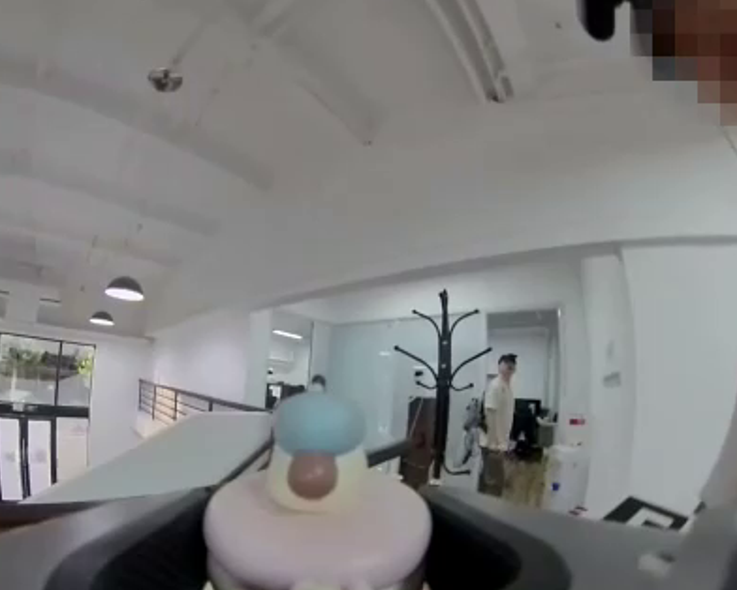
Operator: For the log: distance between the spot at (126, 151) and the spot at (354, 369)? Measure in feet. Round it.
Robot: 14
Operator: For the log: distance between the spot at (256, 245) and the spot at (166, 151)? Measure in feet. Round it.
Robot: 5
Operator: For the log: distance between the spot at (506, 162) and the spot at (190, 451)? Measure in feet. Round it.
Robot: 10
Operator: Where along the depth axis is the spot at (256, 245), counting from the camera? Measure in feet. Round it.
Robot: 11
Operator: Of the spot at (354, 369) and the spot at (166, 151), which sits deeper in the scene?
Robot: spot at (354, 369)
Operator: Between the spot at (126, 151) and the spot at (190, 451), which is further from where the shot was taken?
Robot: spot at (126, 151)
